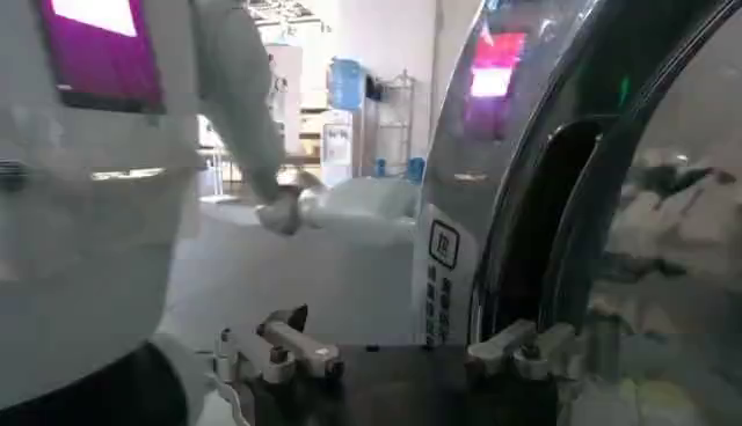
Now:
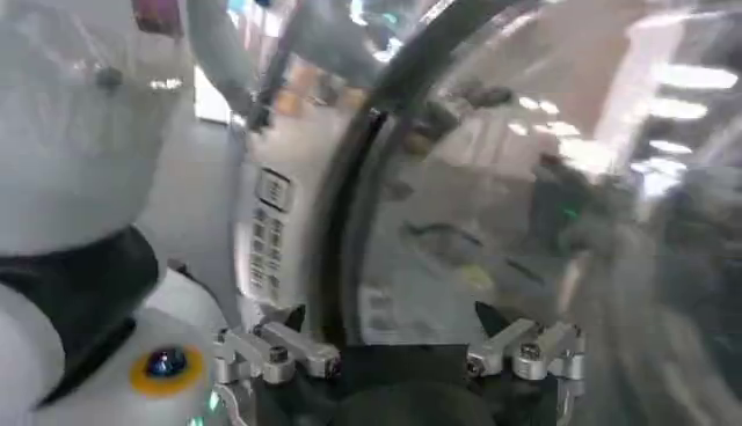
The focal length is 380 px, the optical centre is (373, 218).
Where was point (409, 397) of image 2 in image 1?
moved
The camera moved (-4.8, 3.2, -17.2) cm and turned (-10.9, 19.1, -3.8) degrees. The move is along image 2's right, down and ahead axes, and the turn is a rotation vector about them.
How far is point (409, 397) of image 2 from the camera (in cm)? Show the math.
Same point in image 1: it moved, so can't triangulate
Depth: about 12.3 cm
